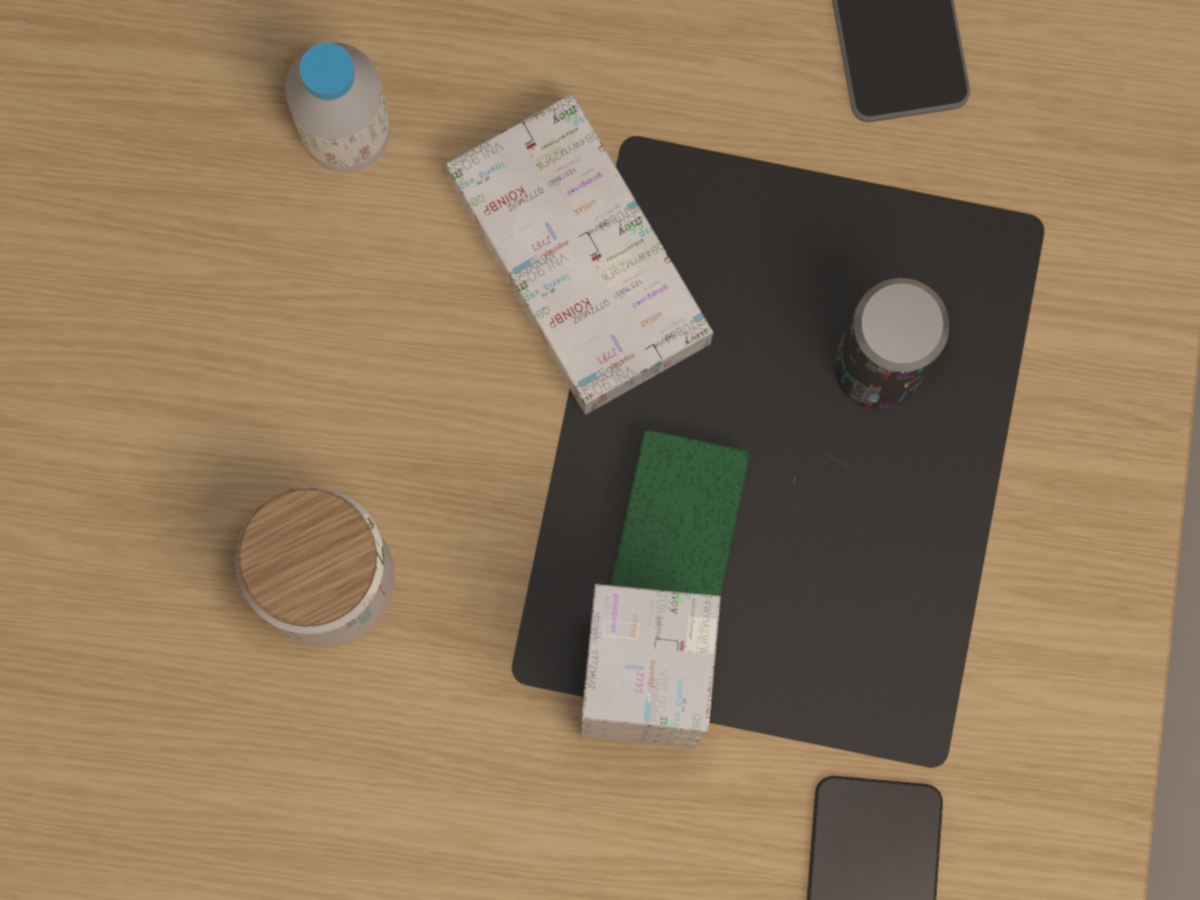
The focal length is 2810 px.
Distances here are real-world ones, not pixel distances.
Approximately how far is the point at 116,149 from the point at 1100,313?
0.604 metres

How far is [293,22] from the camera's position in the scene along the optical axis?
1.718 metres

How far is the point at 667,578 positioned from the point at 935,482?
0.176 meters

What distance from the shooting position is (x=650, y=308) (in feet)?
5.420

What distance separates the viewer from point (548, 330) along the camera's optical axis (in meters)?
1.650

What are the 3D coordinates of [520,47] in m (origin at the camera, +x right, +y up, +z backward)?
(-0.049, 0.246, -1.717)

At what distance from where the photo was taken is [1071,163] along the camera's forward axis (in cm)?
170.7

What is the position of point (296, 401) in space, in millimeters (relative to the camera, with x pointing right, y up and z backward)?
(-182, 29, -1682)

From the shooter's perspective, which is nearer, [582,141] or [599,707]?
[599,707]

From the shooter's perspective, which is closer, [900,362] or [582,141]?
[900,362]

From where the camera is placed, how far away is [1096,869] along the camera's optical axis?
1643 millimetres

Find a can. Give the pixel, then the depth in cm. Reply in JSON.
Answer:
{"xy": [891, 343], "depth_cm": 155.2}

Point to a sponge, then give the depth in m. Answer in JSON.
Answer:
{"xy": [680, 515], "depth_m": 1.638}

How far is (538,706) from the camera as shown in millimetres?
1655

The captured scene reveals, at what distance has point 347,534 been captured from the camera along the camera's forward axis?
1553mm

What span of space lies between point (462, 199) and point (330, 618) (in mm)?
288

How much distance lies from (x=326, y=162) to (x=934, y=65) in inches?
14.70

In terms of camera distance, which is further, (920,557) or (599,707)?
(920,557)

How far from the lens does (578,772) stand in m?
1.650
